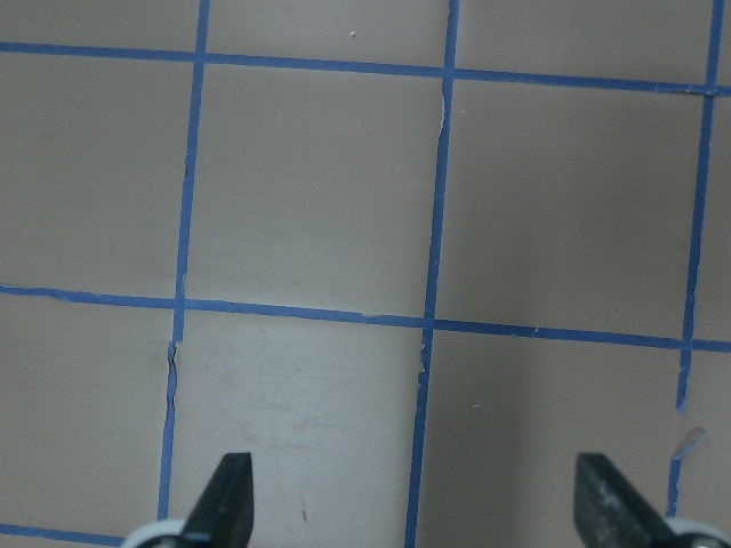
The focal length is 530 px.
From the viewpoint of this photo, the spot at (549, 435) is 50 cm away.
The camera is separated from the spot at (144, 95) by 52 cm.
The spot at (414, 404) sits 51 cm from the camera.
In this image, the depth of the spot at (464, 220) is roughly 50 cm.
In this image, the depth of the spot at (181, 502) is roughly 52 cm.
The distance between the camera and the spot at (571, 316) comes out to 50 cm.
